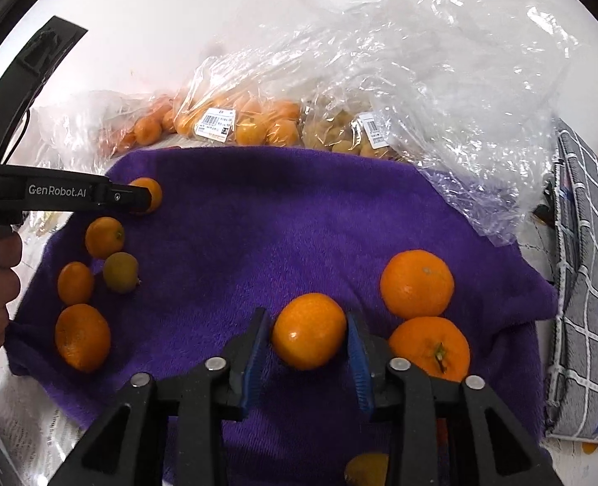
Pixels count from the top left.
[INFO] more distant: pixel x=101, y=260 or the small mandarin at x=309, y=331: pixel x=101, y=260
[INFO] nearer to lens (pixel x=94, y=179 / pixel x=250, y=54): pixel x=94, y=179
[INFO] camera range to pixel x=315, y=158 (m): 0.180
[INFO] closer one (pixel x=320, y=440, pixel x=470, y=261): pixel x=320, y=440
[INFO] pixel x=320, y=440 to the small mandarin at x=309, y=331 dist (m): 0.055
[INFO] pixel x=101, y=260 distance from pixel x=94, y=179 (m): 0.096
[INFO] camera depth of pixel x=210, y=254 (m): 0.163
